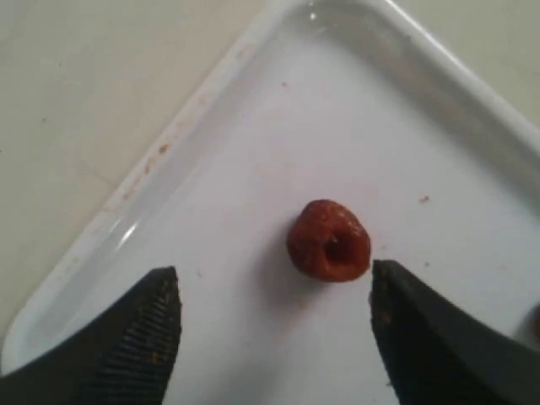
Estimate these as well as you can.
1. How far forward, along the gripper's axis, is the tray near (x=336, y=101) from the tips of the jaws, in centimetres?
About 5.2 cm.
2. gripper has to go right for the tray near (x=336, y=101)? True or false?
True
